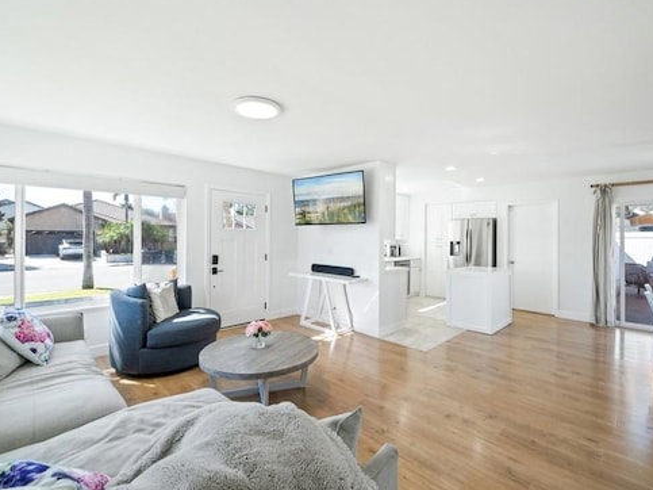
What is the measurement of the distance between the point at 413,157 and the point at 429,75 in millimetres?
2086

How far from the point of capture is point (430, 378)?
3.05 metres

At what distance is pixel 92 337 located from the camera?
11.7 feet

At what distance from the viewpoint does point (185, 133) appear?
3.03m

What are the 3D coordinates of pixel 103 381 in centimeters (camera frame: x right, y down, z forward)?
(-136, 82, 202)

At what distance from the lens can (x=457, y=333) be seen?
14.3 feet

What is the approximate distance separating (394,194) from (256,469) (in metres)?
4.02

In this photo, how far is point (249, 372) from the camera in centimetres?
228

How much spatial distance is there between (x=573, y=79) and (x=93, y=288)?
474 centimetres

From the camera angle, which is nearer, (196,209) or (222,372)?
(222,372)

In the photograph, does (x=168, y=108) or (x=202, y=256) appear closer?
(x=168, y=108)

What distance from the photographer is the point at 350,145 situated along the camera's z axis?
3.39 metres

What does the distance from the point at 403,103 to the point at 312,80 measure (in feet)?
2.42

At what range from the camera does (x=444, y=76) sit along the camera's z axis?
73.5 inches

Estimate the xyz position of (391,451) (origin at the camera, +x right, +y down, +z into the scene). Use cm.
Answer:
(23, 72, 116)

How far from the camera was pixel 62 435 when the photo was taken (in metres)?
1.45

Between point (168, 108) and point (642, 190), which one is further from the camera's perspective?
point (642, 190)

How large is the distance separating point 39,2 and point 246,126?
1577 millimetres

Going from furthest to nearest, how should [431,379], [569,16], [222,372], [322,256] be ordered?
[322,256] > [431,379] > [222,372] > [569,16]

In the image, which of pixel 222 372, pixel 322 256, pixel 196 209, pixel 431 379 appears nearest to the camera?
pixel 222 372

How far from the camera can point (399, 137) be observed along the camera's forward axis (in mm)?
3093

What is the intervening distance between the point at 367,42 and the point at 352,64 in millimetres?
212

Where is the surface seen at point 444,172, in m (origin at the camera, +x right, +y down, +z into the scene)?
(1.79, -1.12, 4.72)
